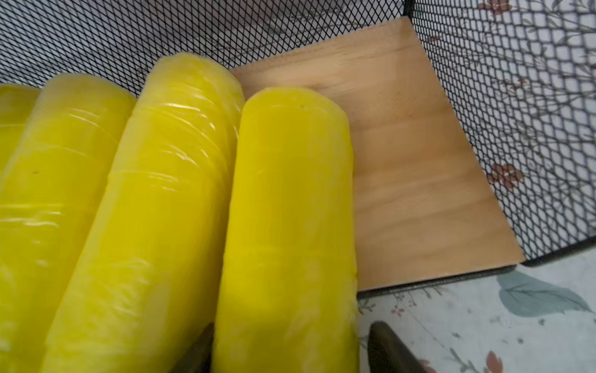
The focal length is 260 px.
From the lens, the end yellow roll at (290,220) is about 8.3 centimeters away.
The Euclidean distance from pixel (131,241) to the end yellow roll at (290,220) measures 5.8 centimeters.
Of pixel (131,241) and pixel (430,115), the more distant from the viewpoint is pixel (430,115).
Comparing how far pixel (438,75) and pixel (246,186) are from the camera, the farther is pixel (438,75).
